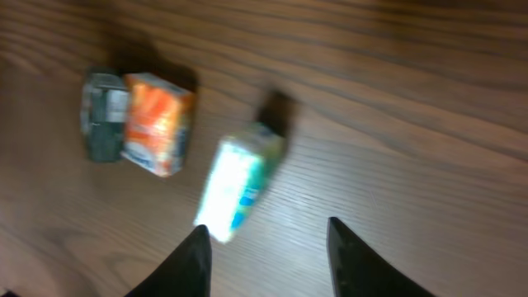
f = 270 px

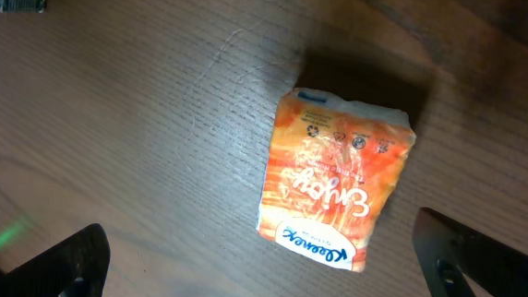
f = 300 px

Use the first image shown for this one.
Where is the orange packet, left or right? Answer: left
